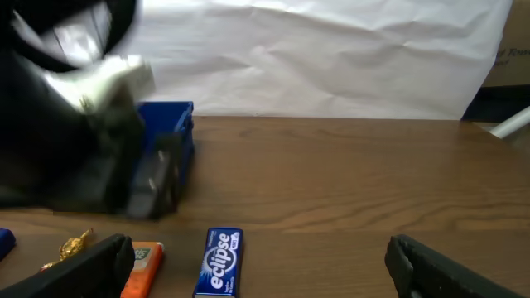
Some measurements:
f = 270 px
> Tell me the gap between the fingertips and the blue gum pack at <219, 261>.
185 mm
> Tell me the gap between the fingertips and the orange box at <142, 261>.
219 mm
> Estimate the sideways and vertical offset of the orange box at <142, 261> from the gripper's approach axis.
121 mm left, 147 mm down
